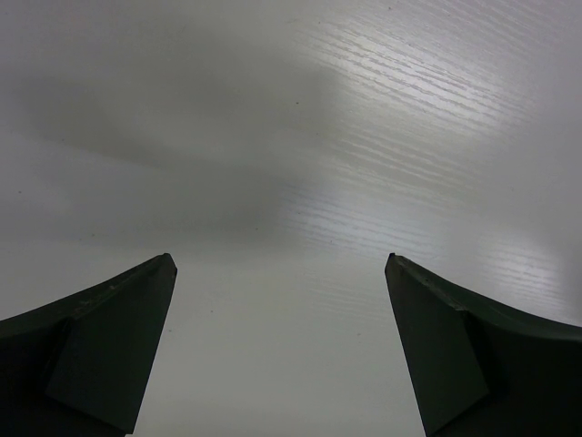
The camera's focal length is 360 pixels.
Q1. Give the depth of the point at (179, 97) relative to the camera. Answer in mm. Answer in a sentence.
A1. The depth is 167 millimetres.

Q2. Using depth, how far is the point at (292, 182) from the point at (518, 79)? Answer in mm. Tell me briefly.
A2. Looks like 122 millimetres.

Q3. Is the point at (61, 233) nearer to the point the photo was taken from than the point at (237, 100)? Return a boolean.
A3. false

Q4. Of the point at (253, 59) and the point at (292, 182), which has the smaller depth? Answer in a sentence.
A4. The point at (253, 59) is nearer.

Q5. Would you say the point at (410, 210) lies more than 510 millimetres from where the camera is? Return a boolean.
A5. false

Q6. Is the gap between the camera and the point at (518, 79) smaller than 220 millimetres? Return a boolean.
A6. true

